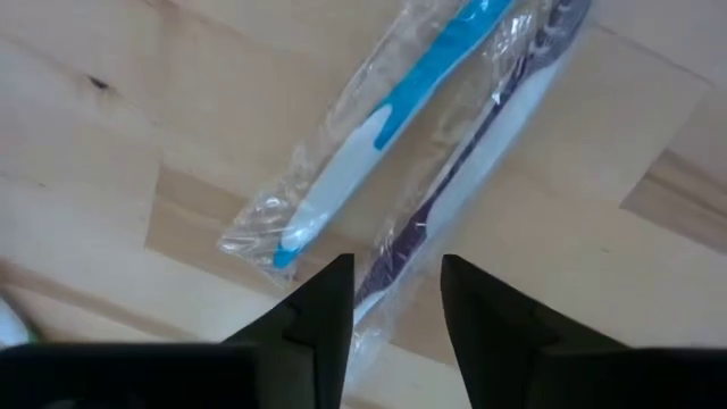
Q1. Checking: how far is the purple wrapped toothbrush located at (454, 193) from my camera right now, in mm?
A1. Approximately 125 mm.

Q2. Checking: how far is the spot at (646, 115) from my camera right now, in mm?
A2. Approximately 112 mm.

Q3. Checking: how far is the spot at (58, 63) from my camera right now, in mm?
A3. Approximately 119 mm.

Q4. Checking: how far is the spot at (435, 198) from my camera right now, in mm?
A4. Approximately 126 mm.

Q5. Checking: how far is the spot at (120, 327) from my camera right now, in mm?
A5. Approximately 162 mm.

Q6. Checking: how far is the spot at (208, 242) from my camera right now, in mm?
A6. Approximately 141 mm.

